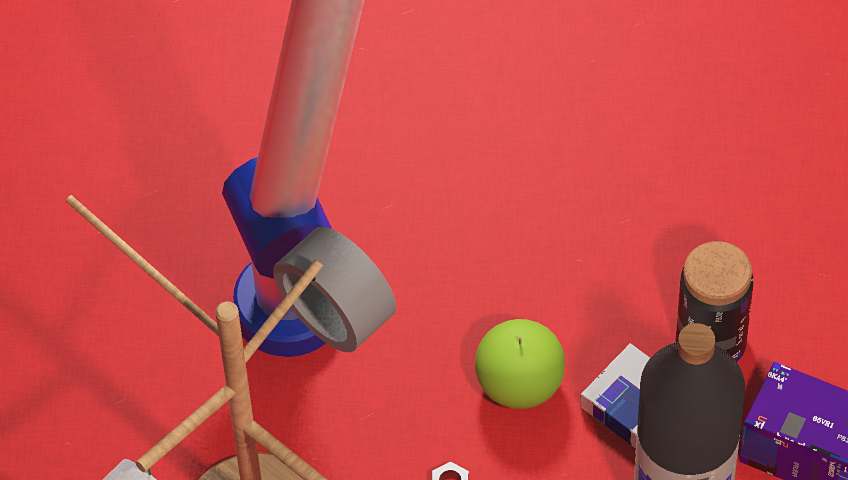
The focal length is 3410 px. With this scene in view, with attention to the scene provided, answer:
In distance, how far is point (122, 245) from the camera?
110.41 inches

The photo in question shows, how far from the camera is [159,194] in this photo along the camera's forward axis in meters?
3.243

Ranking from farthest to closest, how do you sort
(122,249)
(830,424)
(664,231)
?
(664,231)
(830,424)
(122,249)

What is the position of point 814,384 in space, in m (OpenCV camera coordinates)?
(0.348, 0.129, 3.031)

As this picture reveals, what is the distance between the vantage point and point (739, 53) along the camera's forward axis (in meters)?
3.313

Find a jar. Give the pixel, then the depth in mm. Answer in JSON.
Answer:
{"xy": [717, 294], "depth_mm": 3016}

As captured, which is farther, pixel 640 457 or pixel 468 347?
pixel 468 347

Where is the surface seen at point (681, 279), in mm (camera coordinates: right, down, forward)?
(230, 35, 3047)

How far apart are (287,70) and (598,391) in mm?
467

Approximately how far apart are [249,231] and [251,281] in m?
0.160

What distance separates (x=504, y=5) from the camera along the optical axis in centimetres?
334.9

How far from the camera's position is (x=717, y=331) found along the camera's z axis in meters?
3.060

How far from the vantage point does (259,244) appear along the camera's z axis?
2985mm

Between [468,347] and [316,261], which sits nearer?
[316,261]

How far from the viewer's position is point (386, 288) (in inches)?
112.31

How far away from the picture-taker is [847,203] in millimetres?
3220

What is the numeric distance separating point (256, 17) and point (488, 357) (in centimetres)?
48.4

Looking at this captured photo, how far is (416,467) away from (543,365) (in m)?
0.149
